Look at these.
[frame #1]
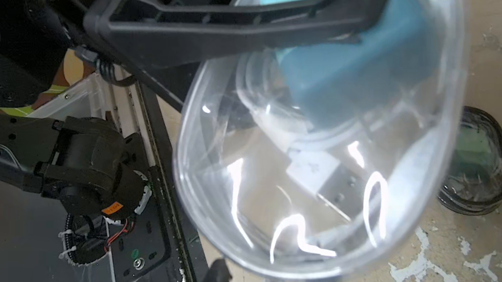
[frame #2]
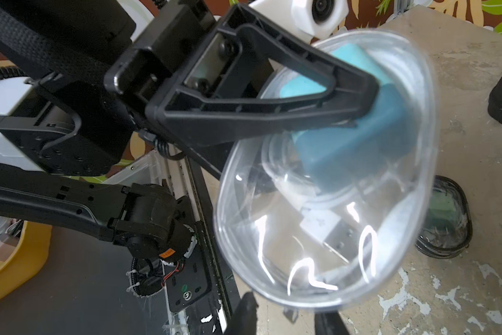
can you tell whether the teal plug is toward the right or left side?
Right
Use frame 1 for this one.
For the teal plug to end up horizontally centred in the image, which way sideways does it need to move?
Left
